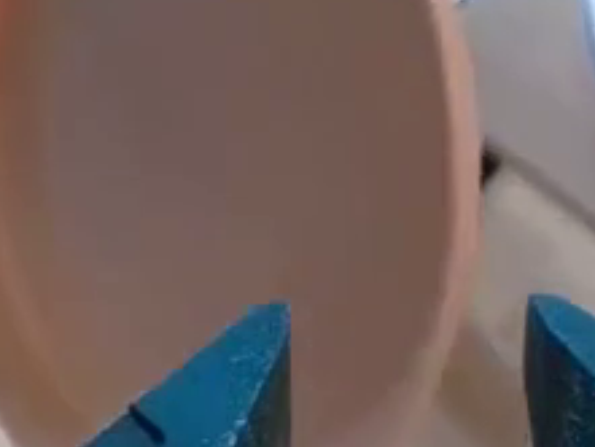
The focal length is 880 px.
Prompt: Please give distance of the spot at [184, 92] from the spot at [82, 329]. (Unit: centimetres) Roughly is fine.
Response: Approximately 7 cm.

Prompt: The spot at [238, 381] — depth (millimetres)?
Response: Approximately 81 mm.

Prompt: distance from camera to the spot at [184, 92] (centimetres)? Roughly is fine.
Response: Approximately 21 cm.

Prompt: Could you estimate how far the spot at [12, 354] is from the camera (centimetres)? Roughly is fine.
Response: Approximately 25 cm.

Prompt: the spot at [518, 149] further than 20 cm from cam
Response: Yes.

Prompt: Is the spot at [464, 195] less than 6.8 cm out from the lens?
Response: No.

